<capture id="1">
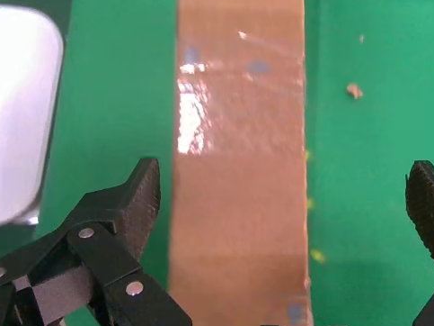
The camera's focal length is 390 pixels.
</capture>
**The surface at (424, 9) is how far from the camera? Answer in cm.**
40cm.

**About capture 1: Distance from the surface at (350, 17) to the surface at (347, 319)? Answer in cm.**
31cm.

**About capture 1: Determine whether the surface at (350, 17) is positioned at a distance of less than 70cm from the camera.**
Yes.

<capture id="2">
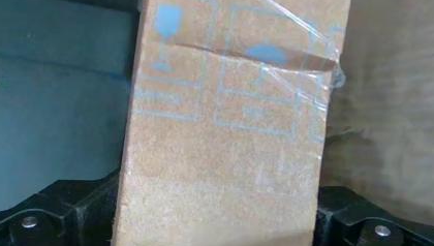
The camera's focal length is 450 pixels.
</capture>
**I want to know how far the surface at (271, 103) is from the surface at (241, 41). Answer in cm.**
2cm.

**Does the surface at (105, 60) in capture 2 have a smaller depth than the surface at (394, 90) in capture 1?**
Yes.

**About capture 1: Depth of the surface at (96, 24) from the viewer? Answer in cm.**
45cm.

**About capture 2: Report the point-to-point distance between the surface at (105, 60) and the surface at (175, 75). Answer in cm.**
18cm.

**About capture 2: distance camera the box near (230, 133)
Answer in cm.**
12cm.

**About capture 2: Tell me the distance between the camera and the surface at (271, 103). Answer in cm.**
12cm.

